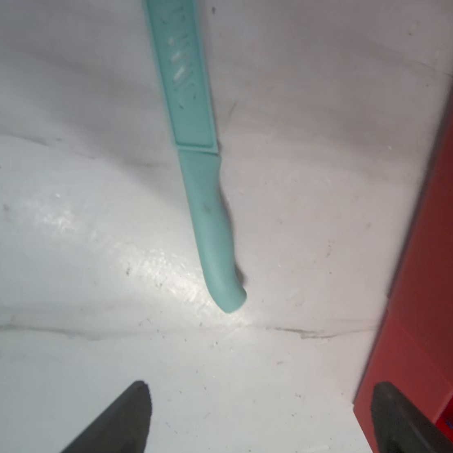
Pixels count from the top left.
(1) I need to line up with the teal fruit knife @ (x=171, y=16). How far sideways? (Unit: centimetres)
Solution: 3.5 cm to the left
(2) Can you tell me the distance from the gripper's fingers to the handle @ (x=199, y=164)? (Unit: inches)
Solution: About 3.7 in
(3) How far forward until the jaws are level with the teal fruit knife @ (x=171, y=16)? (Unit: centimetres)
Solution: About 6.4 cm
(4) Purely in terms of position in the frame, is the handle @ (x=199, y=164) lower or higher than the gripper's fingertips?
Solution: Higher
